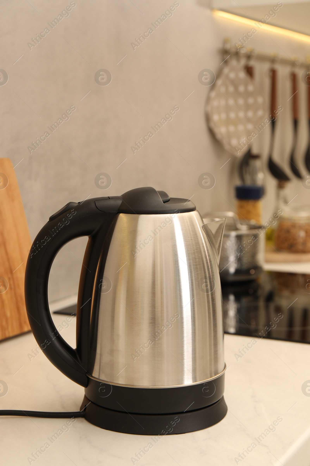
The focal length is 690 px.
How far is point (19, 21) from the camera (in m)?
1.111
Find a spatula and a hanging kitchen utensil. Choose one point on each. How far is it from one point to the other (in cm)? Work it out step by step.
Spatula: at (295, 126), depth ≈ 174.4 cm
Hanging kitchen utensil: at (247, 154), depth ≈ 163.0 cm
Gap in the image plane ≈ 16.1 cm
Depth gap = 174.4 - 163.0 = 11.4 cm
Total distance = sqrt(gap in the image plane^2 + depth gap^2) = sqrt(16.1^2 + 11.4^2) = 19.7 cm
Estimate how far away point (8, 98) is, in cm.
110.9
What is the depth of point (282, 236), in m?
1.553
